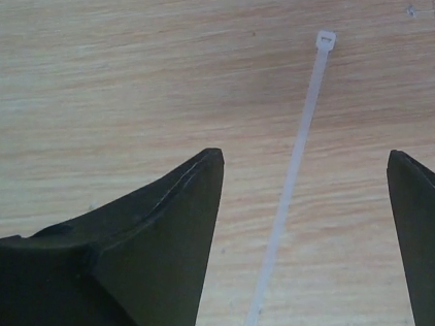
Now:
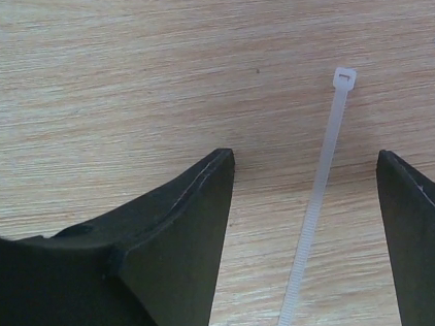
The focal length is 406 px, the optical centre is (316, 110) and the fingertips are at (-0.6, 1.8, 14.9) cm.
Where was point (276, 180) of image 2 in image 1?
[267, 126]
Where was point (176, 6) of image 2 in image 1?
out of view
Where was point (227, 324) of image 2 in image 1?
[222, 249]
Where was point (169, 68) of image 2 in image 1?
[181, 30]
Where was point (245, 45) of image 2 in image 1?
[244, 12]
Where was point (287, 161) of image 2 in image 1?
[277, 111]
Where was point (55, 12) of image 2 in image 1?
out of view
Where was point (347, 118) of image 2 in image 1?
[328, 75]
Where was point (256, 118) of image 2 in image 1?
[251, 73]
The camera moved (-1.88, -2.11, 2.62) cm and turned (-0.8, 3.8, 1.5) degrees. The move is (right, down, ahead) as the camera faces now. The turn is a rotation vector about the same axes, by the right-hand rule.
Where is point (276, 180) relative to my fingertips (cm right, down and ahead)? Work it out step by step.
Match in image 1: (267, 126)
Lens distortion: small
Without the rotation = (267, 126) rotated by (0.8, -3.8, -1.5) degrees = (240, 122)
Disparity in y = 122 − 180 = -58 px
Pixels from centre = 122 − 110 = 12 px
Depth = (focal length × move down − pixels from centre × move ahead) ÷ disparity = (406 × (-2.11) − 12 × 2.62) ÷ (-58) = (-856.66 − 31.44) ÷ (-58) = -888.1 ÷ (-58) = 15.3 cm
Right of the camera = (x − centre x) × depth ÷ focal length = (276 − 316) × 15.3 ÷ 406 = -1.5 cm
Down from the camera = (y − centre y) × depth ÷ focal length = (180 − 110) × 15.3 ÷ 406 = 2.6 cm
From the fingertips = (right, down, depth) − fingertips = (-1.5, 2.6, 15.3) − (-0.6, 1.8, 14.9) = (-0.9, 0.8, 0.4) cm
Would the fingertips close on that exact spot? yes
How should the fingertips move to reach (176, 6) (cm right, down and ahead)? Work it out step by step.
Match in image 1: out of view, so can't triangulate
Estimated depth ≈ 15.1 cm
Right of the camera = (x − centre x) × depth ÷ focal length = (176 − 316) × 15.1 ÷ 406 = -5.2 cm
Down from the camera = (y − centre y) × depth ÷ focal length = (6 − 110) × 15.1 ÷ 406 = -3.9 cm
From the fingertips = (right, down, depth) − fingertips = (-5.2, -3.9, 15.1) − (-0.6, 1.8, 14.9) = (-4.6, -5.7, 0.2) cm
Would the fingertips close on that exact spot? no
